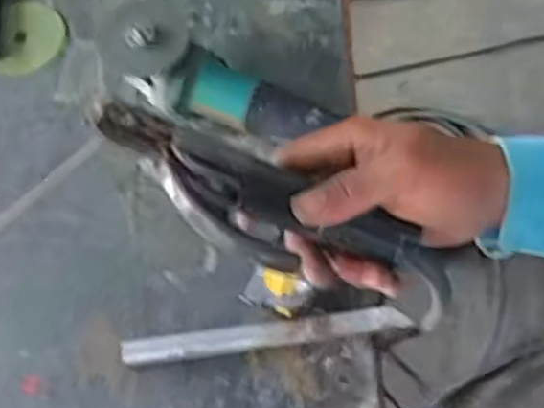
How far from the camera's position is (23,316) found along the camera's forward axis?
74.7cm

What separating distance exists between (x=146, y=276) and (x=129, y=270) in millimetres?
20

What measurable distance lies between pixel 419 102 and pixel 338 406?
1086 mm

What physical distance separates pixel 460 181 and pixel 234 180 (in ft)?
0.389

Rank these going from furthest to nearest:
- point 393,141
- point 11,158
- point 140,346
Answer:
1. point 11,158
2. point 140,346
3. point 393,141

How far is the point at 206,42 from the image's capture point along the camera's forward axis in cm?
85.7

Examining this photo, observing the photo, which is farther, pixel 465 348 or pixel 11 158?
pixel 465 348

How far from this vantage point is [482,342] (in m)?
1.375

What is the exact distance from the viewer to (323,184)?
1.295ft

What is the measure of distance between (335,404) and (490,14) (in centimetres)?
123.8

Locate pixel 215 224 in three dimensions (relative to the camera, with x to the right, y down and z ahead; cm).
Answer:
(-2.7, 1.0, 36.0)

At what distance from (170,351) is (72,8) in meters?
0.442

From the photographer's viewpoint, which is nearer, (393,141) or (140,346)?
(393,141)

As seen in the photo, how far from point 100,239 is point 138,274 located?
58mm

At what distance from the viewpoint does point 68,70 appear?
0.855m

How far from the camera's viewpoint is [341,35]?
0.862m

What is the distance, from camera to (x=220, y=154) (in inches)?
15.15

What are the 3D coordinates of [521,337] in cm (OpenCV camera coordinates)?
(46.0, 24.7, 138.1)

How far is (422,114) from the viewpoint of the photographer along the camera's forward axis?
5.360 ft

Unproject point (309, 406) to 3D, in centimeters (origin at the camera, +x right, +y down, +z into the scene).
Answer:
(3.5, 18.9, 69.9)

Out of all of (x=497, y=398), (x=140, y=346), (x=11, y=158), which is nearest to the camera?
(x=140, y=346)

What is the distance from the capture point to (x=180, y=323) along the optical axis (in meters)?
0.719
